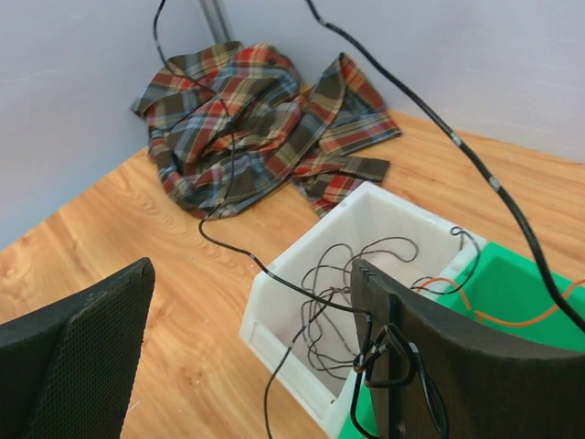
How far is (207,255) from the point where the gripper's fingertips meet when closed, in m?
0.33

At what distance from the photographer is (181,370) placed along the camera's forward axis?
14.81 inches

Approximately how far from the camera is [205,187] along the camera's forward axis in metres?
0.51

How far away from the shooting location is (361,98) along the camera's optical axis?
0.57 m

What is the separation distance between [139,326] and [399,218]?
0.889 ft

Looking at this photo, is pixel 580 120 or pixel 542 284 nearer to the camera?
pixel 542 284

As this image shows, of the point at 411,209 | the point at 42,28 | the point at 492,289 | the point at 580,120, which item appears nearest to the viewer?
the point at 492,289

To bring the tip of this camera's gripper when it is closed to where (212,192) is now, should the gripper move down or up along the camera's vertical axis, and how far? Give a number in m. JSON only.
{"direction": "up", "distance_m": 0.054}

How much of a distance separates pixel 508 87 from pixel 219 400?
1.420 feet

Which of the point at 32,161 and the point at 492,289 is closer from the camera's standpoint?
the point at 492,289

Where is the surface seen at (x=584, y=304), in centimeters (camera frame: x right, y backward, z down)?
(18.5, -25.9, 5.3)

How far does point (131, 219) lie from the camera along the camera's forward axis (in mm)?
549

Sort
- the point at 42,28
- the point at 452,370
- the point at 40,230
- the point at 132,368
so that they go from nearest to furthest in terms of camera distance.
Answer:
the point at 452,370, the point at 132,368, the point at 42,28, the point at 40,230

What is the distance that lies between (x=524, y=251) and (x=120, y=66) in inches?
24.84

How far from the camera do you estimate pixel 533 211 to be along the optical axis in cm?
40.4

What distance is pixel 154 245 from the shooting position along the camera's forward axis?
1.650ft

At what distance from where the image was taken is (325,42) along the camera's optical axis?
57.4cm

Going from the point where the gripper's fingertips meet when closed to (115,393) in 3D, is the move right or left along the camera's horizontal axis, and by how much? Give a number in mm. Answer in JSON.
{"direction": "left", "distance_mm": 35}

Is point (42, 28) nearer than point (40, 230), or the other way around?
point (42, 28)

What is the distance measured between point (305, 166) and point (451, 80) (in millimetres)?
200

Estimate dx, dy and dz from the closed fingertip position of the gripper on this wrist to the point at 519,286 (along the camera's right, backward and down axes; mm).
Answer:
(177, -142, 30)

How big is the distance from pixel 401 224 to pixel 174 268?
0.886ft

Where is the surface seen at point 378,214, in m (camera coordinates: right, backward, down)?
(0.081, -0.376, -0.005)

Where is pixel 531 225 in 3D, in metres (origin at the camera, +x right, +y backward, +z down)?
(0.232, -0.395, 0.006)

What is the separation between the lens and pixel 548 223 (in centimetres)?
39.2

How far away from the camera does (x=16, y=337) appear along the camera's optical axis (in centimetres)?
7.1

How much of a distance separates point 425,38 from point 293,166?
0.701 feet
